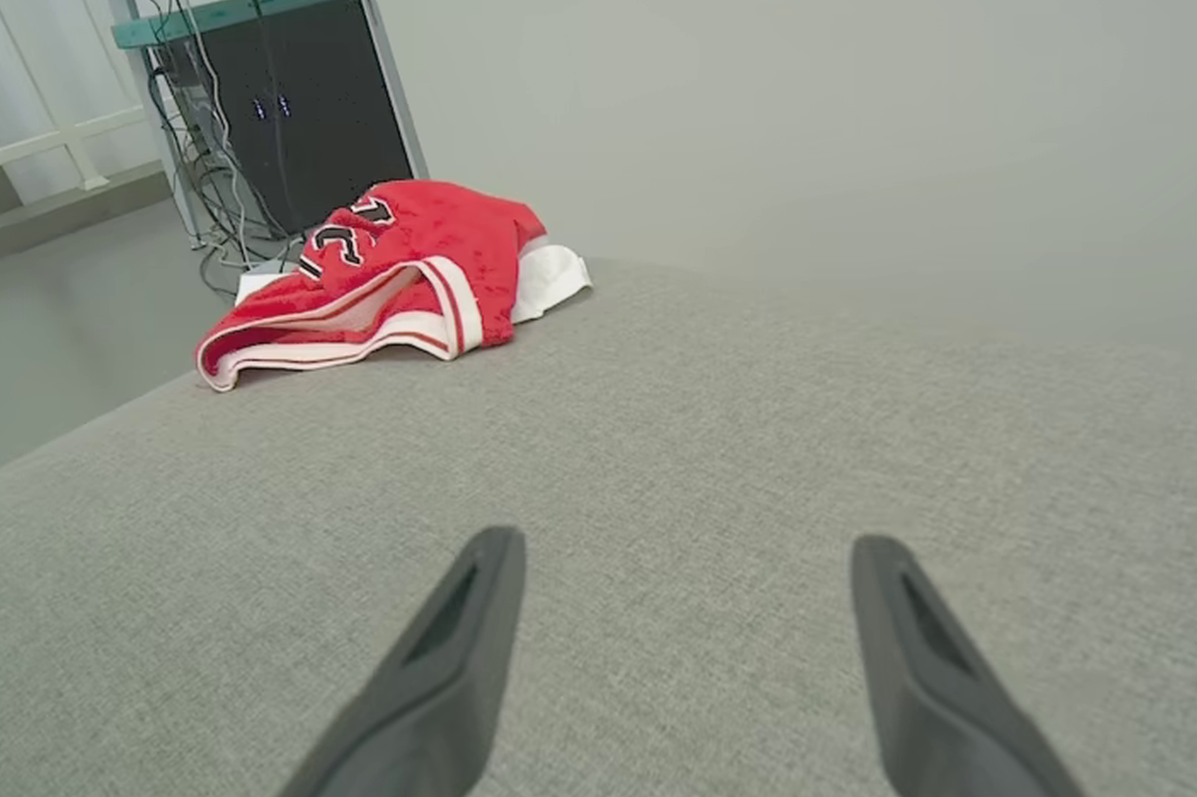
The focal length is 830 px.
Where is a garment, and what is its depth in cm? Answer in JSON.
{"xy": [431, 266], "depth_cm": 42.3}
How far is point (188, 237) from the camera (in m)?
2.171
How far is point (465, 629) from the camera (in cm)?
8.7
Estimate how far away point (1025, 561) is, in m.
0.236
